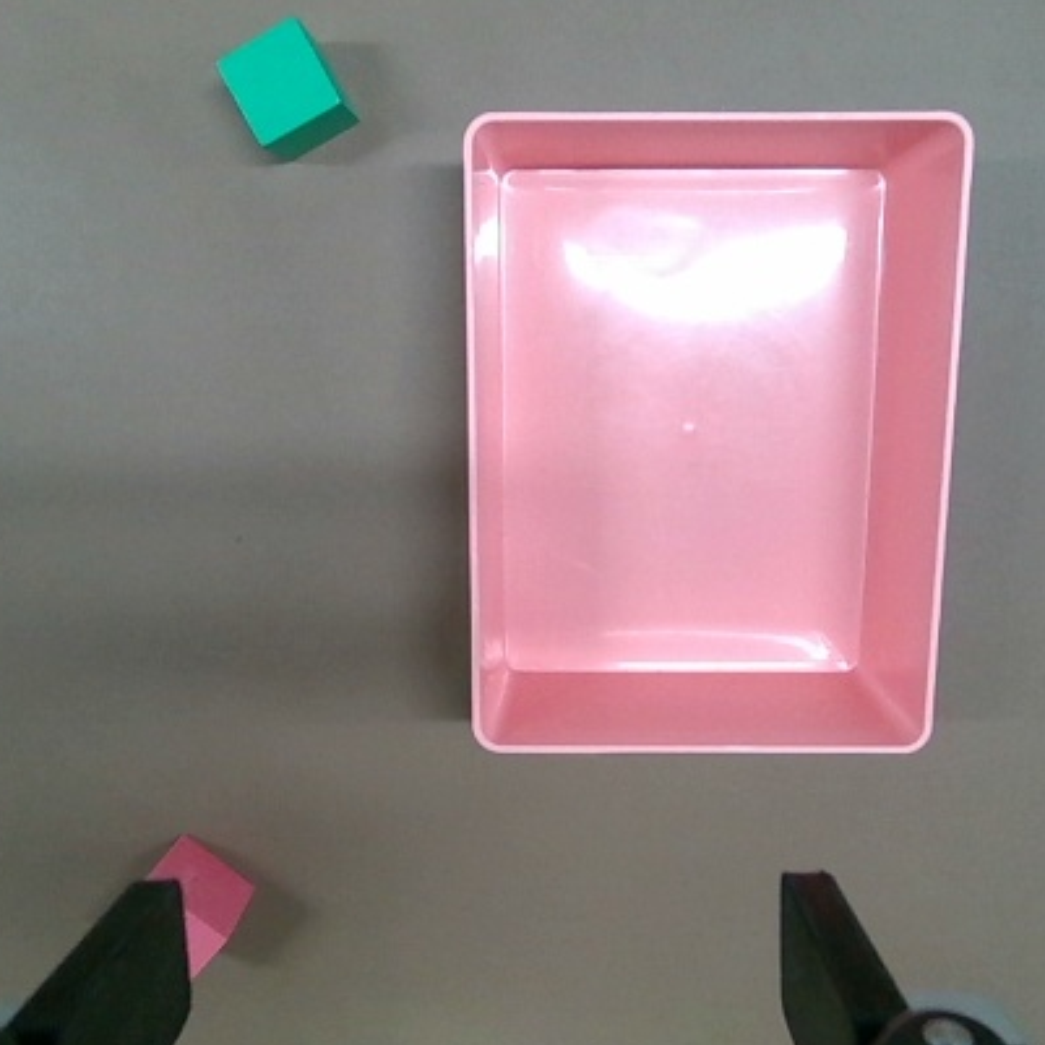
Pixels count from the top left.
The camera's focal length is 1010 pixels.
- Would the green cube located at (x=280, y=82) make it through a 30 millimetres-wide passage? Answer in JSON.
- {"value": false}
